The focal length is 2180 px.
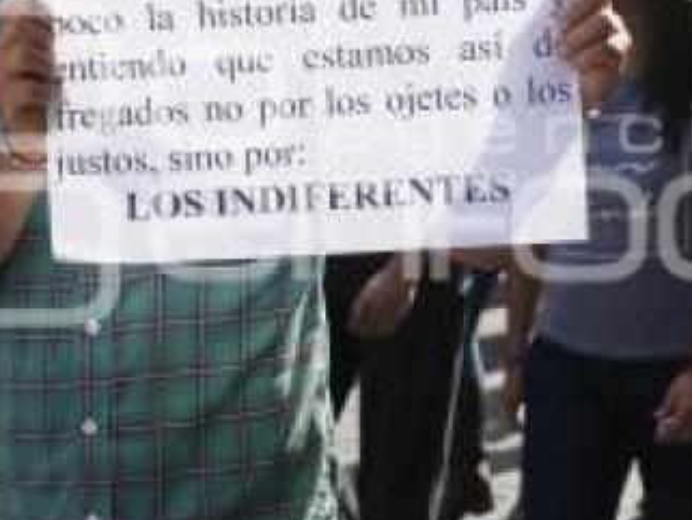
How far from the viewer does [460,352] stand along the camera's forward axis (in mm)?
4440

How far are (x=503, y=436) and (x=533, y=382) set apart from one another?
3079 millimetres

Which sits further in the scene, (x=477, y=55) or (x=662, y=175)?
(x=662, y=175)

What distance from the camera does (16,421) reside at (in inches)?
88.8

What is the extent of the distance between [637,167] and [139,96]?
1.73 m

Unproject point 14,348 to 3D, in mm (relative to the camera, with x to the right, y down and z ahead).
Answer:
(-340, 90, 2250)

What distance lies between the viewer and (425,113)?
2170mm

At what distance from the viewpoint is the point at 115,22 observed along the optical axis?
82.6 inches

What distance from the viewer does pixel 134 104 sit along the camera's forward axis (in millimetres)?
2114

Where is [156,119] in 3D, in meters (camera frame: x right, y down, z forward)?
(-0.18, -0.14, 2.12)

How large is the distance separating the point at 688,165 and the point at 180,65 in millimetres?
1724

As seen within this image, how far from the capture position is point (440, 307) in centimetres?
425

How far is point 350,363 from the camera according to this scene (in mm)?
4252

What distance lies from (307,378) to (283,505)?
0.46 feet

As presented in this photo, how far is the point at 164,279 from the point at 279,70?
0.24 meters

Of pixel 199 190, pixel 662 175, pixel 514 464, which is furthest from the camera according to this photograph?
pixel 514 464

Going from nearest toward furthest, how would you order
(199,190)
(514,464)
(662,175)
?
(199,190), (662,175), (514,464)

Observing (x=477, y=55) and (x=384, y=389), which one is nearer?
(x=477, y=55)

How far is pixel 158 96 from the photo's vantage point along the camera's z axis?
2123 mm

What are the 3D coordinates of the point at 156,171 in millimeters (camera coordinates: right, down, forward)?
(-184, -86, 2122)

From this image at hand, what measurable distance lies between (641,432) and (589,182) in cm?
43

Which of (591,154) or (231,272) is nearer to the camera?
(231,272)

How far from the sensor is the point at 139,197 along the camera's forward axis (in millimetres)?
2112
